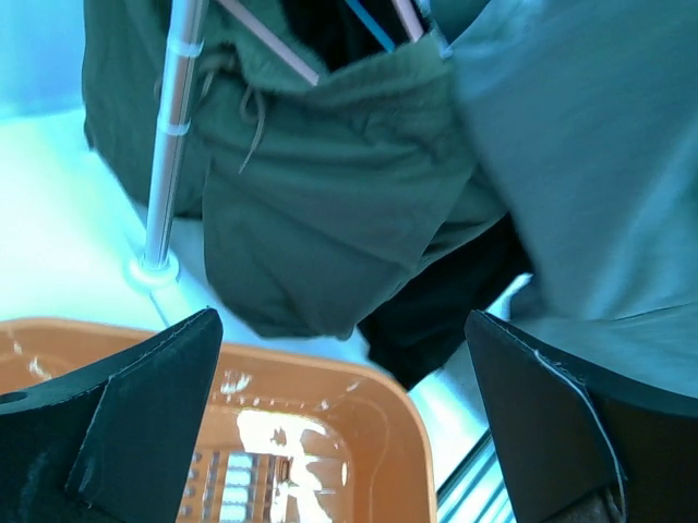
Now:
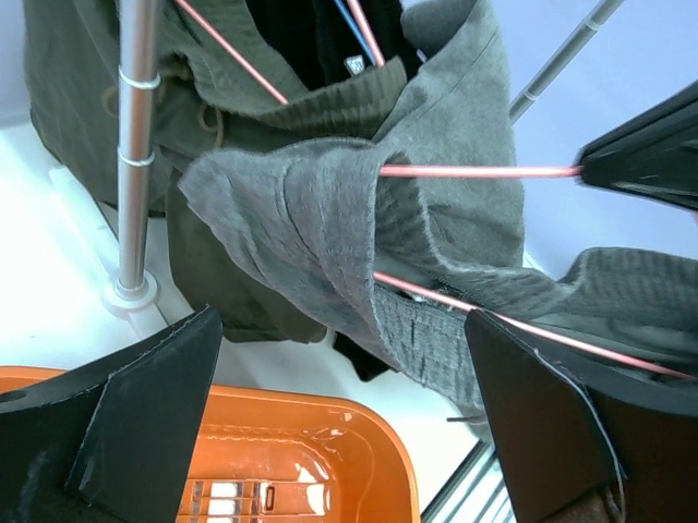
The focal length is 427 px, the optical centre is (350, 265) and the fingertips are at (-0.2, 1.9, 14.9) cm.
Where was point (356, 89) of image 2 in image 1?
[396, 60]
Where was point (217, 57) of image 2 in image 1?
[260, 47]
